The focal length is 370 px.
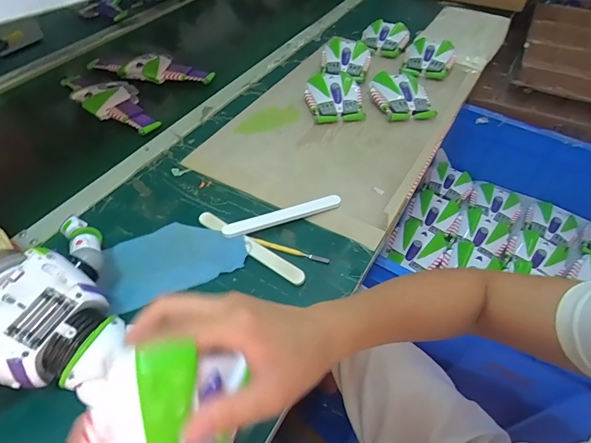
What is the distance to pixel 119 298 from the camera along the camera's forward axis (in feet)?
1.472

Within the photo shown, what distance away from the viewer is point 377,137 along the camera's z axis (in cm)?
61.9

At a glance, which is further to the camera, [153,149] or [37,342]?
[153,149]

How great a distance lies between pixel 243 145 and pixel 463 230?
484 millimetres

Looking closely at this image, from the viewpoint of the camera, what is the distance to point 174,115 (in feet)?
2.738

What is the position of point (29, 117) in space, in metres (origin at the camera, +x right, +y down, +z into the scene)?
(-0.767, -0.302, 1.068)

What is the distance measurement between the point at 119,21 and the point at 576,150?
1.091 metres

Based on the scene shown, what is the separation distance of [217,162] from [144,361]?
463 millimetres

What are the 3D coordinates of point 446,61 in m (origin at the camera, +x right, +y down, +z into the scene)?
(0.309, -0.328, 0.757)

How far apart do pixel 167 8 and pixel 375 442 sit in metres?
1.149

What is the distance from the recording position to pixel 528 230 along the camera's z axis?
76.3 centimetres

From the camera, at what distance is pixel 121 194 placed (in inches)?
22.17

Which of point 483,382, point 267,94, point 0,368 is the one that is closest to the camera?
point 0,368

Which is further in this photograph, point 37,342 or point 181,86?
point 181,86

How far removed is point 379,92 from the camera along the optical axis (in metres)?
0.688

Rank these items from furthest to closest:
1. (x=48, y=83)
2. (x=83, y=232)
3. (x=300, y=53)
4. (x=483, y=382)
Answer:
(x=48, y=83) → (x=300, y=53) → (x=483, y=382) → (x=83, y=232)

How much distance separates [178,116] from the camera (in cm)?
83.6

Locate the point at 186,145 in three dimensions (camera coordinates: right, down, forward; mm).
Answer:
(-191, -132, 645)

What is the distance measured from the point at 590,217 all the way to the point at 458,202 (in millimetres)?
274

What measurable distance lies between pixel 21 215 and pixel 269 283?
3.689ft

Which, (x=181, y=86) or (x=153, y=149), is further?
(x=181, y=86)

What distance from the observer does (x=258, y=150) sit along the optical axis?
0.616 meters

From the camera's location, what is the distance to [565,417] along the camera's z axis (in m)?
0.549
